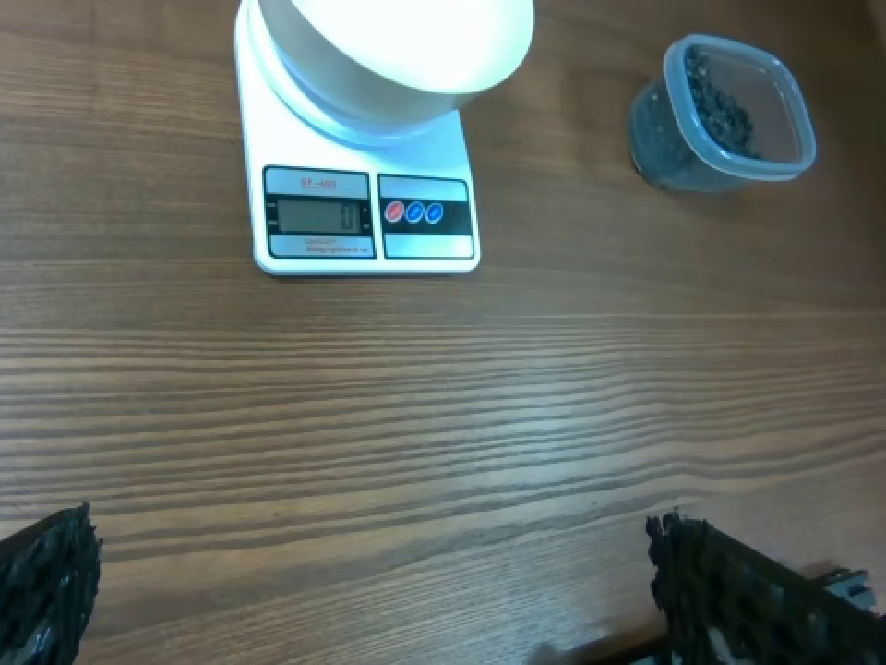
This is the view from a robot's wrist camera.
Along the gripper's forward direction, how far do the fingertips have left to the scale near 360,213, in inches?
12 inches

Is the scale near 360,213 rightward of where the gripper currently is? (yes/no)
No

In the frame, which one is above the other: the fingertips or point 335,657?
The fingertips

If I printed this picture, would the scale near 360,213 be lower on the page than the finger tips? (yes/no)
No

